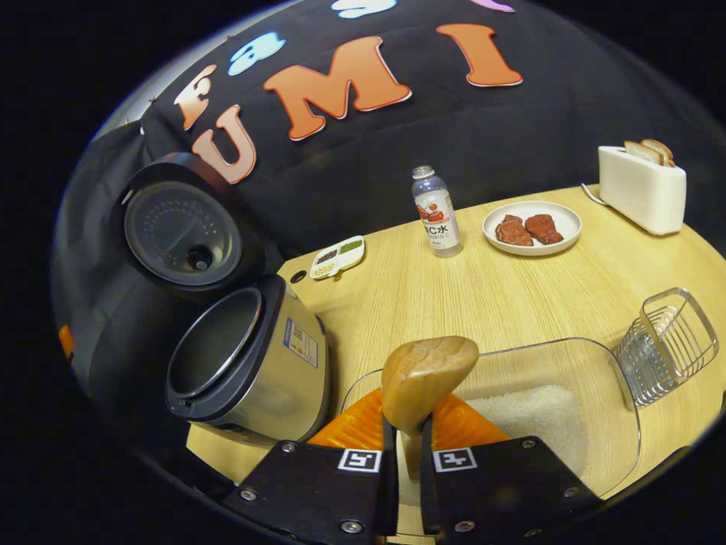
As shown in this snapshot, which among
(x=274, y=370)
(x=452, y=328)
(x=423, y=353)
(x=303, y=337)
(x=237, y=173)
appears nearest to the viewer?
(x=423, y=353)

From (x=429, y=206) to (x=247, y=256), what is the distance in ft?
0.99

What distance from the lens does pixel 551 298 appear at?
258mm

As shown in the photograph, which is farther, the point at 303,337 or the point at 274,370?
the point at 303,337

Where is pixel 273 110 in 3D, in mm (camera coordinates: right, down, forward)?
(-292, -525, 519)

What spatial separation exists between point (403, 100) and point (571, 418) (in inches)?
29.07

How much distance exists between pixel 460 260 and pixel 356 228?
41.0 centimetres

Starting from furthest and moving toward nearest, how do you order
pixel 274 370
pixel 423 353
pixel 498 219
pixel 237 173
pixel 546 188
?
pixel 237 173
pixel 546 188
pixel 498 219
pixel 274 370
pixel 423 353

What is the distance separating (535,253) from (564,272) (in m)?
0.06

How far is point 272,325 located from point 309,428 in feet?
0.44

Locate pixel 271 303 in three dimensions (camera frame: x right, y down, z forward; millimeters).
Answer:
(-103, 39, 256)

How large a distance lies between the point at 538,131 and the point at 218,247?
29.69 inches

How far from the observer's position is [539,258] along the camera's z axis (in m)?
0.33

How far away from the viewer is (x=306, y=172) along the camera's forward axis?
65.5 centimetres

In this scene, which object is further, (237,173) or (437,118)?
(237,173)

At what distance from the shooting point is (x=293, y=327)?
25.7cm

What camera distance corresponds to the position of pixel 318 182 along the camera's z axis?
2.206 feet

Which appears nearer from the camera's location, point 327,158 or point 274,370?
point 274,370

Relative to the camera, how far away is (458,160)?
1.758 ft

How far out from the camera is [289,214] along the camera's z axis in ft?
2.54

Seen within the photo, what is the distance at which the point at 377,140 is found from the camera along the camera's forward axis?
551mm

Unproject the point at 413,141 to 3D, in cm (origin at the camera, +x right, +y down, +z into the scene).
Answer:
(11.4, -38.3, 53.2)

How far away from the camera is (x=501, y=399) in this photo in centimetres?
18.4
